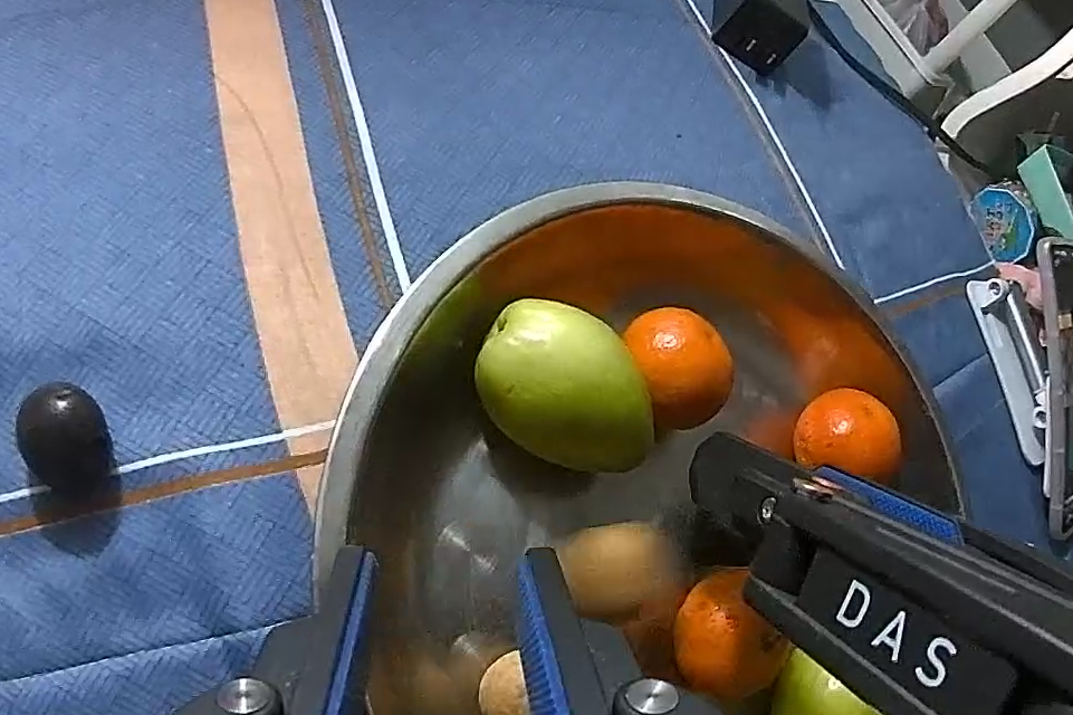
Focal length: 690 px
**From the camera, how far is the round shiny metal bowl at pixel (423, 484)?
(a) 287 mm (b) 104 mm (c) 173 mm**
c

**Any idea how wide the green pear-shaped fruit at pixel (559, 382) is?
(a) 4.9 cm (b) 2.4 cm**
a

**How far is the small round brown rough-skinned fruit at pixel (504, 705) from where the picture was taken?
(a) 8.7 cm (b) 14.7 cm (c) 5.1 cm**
b

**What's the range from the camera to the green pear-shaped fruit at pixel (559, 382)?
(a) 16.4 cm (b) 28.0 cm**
a

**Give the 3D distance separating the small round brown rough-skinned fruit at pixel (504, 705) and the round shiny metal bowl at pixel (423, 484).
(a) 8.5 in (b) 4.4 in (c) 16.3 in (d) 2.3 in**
d

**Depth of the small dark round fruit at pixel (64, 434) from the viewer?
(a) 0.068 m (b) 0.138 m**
b

